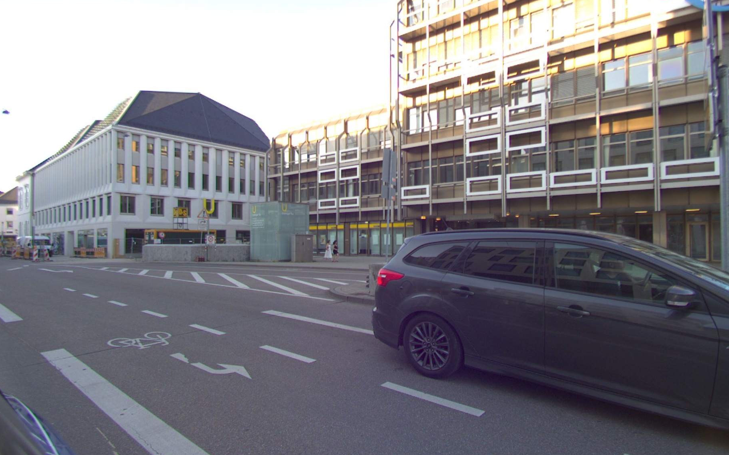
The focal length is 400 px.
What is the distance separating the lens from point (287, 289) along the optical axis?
1101 cm

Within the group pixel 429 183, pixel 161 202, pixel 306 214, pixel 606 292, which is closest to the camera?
pixel 606 292

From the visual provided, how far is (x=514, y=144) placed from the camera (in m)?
25.2

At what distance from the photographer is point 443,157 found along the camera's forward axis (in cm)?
2818

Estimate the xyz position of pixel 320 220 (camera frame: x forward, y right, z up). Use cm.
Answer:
(3845, -421, 67)

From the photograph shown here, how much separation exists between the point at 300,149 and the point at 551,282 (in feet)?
126

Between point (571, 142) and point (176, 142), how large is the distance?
131ft

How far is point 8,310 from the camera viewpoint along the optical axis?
8207 mm

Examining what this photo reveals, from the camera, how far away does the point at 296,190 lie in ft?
137

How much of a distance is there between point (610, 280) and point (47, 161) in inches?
3480

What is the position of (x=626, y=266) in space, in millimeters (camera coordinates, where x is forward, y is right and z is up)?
(3838, 2485, -359)

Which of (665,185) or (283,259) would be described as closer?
(665,185)

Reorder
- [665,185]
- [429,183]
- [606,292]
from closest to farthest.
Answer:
1. [606,292]
2. [665,185]
3. [429,183]

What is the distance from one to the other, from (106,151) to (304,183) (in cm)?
2151

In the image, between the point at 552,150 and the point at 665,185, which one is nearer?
the point at 665,185

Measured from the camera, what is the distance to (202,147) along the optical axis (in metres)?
47.4

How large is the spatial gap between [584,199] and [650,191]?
3.05m

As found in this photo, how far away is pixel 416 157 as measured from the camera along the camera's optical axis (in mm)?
29405

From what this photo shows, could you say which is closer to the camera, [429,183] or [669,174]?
[669,174]

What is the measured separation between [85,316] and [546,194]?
22411mm

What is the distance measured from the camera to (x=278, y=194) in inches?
1704

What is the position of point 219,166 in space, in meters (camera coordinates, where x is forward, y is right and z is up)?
(49.06, -17.86, 7.23)

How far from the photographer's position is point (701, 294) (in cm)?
264
